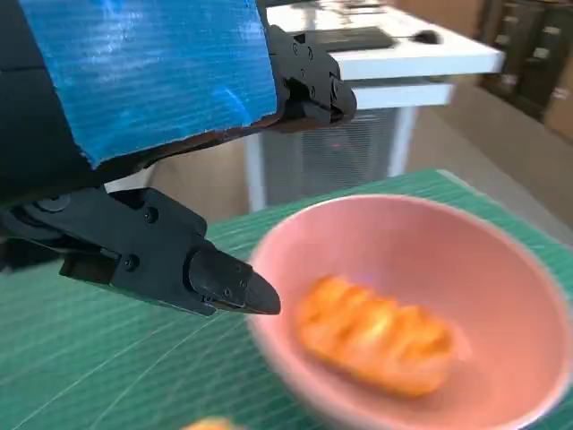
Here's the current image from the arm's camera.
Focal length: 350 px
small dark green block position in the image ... not visible
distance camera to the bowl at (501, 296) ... 243 millimeters
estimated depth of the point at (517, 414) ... 167 millimeters
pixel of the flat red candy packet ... no flat red candy packet visible
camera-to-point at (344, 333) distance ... 234 millimeters
